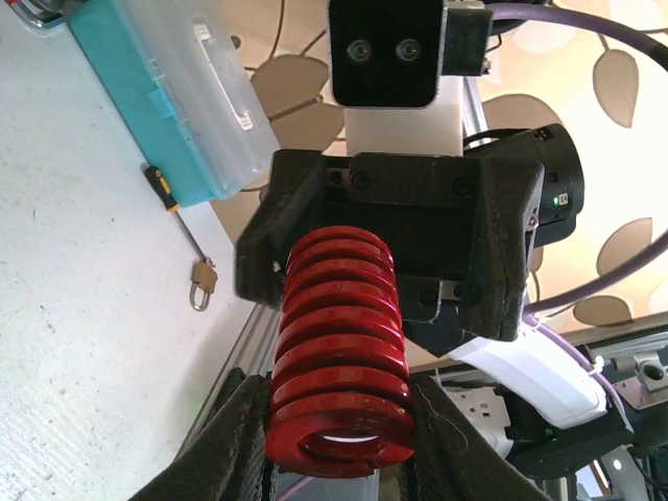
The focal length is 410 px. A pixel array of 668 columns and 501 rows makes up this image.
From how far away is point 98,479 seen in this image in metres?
0.345

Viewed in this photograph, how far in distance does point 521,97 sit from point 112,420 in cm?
63.6

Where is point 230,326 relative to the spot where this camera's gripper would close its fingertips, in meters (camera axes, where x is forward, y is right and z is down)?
(0.499, -0.162, 0.070)

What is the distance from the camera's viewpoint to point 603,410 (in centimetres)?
38.3

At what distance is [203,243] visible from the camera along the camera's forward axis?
58.4cm

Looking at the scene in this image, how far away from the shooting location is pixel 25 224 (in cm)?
34.9

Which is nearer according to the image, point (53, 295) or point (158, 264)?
point (53, 295)

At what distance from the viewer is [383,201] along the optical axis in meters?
0.147

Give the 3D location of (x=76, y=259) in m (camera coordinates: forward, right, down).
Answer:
(0.386, -0.253, 0.004)

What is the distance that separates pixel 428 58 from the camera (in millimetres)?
130

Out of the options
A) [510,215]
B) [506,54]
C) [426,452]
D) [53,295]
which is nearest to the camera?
[426,452]

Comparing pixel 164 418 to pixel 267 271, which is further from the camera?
pixel 164 418

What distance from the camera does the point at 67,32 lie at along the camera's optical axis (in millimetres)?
454

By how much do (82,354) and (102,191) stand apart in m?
0.178

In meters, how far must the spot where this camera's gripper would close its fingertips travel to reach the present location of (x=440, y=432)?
0.036

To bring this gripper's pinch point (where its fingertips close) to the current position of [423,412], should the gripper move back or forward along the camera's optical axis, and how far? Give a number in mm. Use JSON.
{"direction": "back", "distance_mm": 25}

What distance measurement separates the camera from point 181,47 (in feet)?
1.507

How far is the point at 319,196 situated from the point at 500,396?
1.204 ft

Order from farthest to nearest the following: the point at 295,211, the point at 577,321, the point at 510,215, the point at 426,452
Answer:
1. the point at 577,321
2. the point at 295,211
3. the point at 510,215
4. the point at 426,452

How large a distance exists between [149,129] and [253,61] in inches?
7.52

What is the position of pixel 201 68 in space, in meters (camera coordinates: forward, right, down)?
(0.472, -0.162, -0.219)

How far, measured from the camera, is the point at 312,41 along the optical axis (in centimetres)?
57.1

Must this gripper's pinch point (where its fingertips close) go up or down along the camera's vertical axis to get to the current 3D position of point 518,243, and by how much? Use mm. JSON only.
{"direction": "up", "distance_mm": 37}

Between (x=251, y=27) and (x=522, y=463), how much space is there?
2.096ft

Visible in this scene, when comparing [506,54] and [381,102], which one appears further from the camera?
[506,54]

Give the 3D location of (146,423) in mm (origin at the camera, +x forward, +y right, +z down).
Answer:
(408, -196, 170)

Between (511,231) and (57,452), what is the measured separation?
38.2 cm
